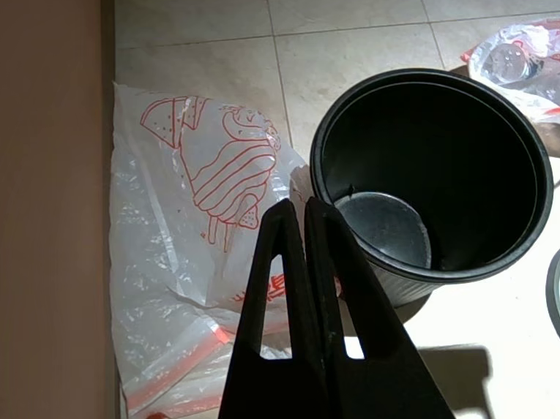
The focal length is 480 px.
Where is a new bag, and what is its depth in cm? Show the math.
Position in the image: (200, 186)
Endpoints: (196, 412), (210, 99)
Span in pixels = sqrt((210 - 196)^2 + (412 - 99)^2) = 313 px
Actual span: about 42.1 cm
Depth = focal length * actual span / span in pixels = 480 * 42.1 / 313 = 64.6 cm
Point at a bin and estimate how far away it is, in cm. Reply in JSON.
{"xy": [432, 172], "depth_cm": 67.8}
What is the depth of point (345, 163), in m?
0.669
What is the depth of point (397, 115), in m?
0.599
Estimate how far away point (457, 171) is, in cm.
63.5
